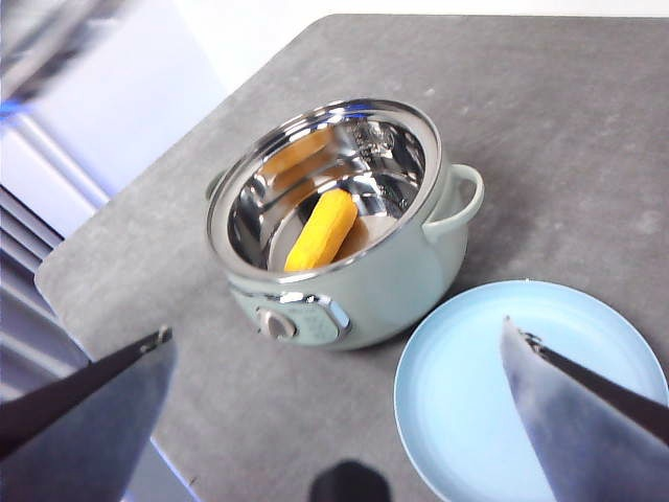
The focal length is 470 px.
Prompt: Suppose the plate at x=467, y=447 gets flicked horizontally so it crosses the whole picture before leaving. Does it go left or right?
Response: left

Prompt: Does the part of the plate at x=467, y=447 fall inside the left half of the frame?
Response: no

